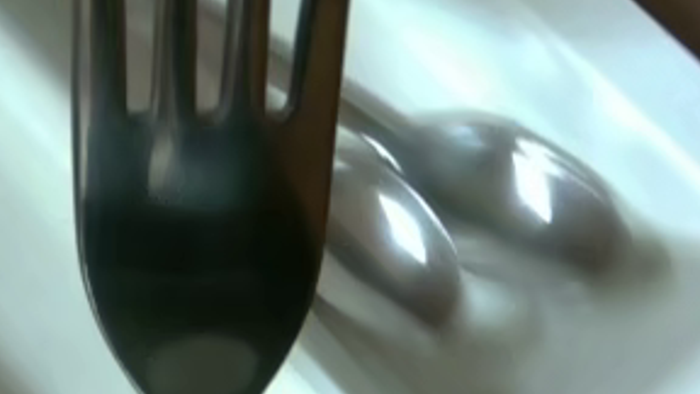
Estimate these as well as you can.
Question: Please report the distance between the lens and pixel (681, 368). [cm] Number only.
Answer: 19.8

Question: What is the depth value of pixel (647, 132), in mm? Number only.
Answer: 202

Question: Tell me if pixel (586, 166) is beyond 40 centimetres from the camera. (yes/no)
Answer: No

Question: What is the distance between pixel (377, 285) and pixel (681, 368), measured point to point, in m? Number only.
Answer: 0.073

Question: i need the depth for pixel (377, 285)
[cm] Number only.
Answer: 22.4

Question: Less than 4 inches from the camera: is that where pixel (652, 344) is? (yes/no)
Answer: No

